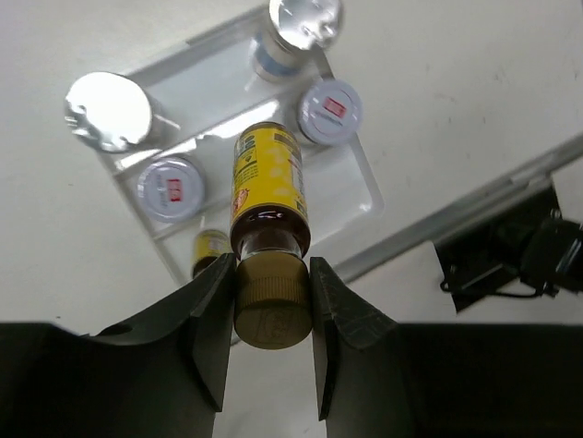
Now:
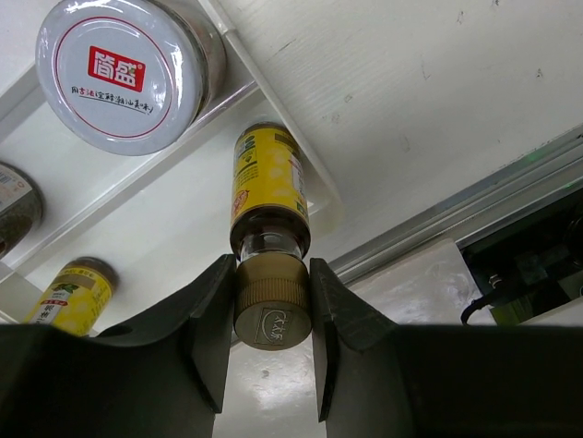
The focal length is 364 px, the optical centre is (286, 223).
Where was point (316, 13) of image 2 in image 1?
[374, 111]
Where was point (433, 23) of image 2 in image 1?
[423, 125]
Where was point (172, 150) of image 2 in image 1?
hidden
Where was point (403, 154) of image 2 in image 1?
[407, 187]
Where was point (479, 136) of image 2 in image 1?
[442, 182]
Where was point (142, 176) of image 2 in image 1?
hidden
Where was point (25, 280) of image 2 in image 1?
[162, 243]
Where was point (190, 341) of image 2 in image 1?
on the gripper
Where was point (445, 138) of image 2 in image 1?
[427, 181]
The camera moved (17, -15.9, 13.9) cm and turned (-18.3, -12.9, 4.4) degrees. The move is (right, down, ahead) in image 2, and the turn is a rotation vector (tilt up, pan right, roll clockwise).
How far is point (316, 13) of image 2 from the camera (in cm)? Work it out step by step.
In image 1: (374, 111)
Lens distortion: small
Without the rotation = (374, 111) rotated by (18.3, 12.9, -4.4) degrees = (478, -68)
Parallax in x = 478 − 316 = 162 px
Pixels from centre = 478 − 286 = 192 px
Depth = (focal length × move right − pixels from centre × move ahead) / parallax = (364 × 17 − 192 × 13.9) / 162 = (6188 − 2668.8) / 162 = 3519.2 / 162 = 21.7 cm
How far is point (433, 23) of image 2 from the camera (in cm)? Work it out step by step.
In image 1: (423, 125)
Lens distortion: small
Without the rotation = (423, 125) rotated by (18.3, 12.9, -4.4) degrees = (548, -61)
Parallax in x = 548 − 433 = 115 px
Pixels from centre = 548 − 286 = 262 px
Depth = (focal length × move right − pixels from centre × move ahead) / parallax = (364 × 17 − 262 × 13.9) / 115 = (6188 − 3641.8) / 115 = 2546.2 / 115 = 22.1 cm
